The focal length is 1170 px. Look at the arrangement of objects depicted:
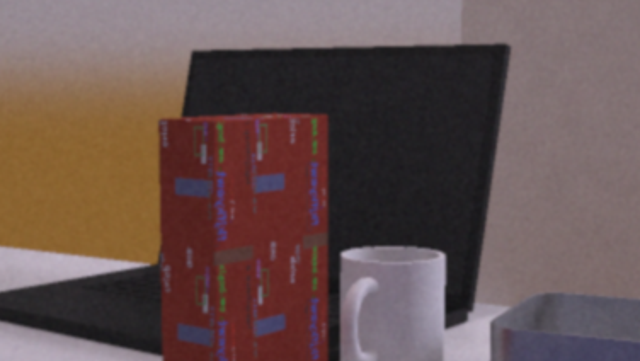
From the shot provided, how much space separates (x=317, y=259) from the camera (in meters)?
0.644

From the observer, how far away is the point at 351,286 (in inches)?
27.74

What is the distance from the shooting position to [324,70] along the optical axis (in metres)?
1.046

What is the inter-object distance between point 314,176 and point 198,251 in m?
0.087

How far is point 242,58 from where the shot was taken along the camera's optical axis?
3.636 feet

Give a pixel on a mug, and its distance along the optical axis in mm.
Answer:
[392,317], 721 mm

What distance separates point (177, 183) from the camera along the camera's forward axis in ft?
1.938

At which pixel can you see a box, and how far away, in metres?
(244, 276), 0.596 metres

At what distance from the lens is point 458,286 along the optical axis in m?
0.926

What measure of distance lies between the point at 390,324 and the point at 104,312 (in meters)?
0.274

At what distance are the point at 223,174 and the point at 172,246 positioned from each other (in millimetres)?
49

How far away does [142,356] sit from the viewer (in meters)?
0.805

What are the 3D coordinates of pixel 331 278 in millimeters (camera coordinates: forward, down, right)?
(1002, 84, 10)

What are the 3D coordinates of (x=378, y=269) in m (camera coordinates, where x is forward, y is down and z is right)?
(0.720, 0.055, 0.036)

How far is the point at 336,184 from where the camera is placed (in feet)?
3.333
